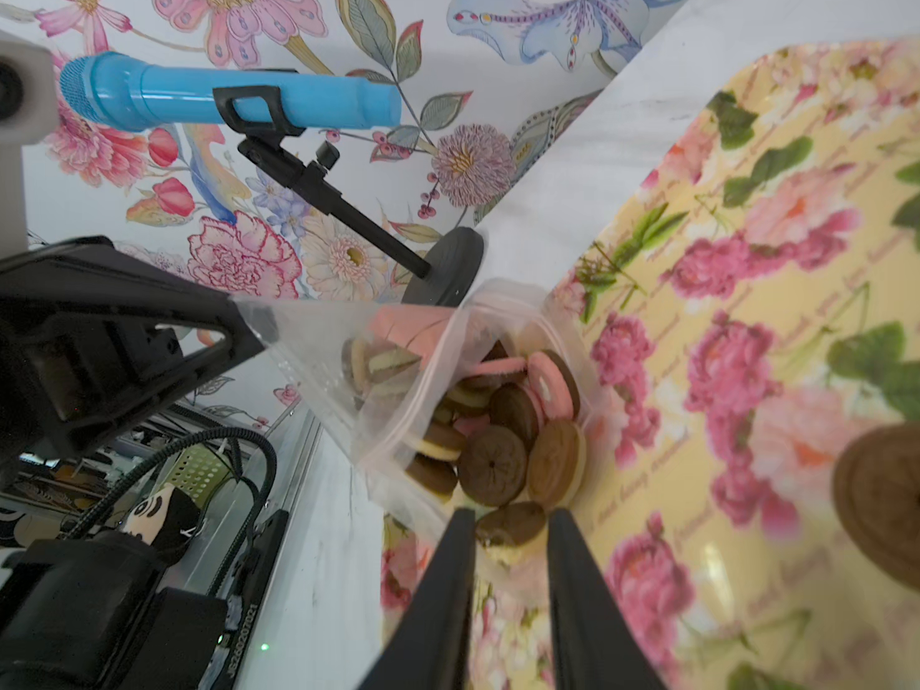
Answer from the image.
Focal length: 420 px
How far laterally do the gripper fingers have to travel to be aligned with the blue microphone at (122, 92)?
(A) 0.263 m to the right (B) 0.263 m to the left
(B) 0.263 m to the left
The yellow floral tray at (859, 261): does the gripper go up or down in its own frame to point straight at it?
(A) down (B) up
(B) up
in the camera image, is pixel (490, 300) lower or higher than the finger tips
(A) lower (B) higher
(B) higher
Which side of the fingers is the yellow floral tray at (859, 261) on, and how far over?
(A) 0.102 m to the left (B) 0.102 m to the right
(B) 0.102 m to the right
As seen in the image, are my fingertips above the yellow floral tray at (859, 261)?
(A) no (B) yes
(A) no
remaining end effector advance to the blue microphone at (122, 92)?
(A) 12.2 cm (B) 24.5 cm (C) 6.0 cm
(B) 24.5 cm
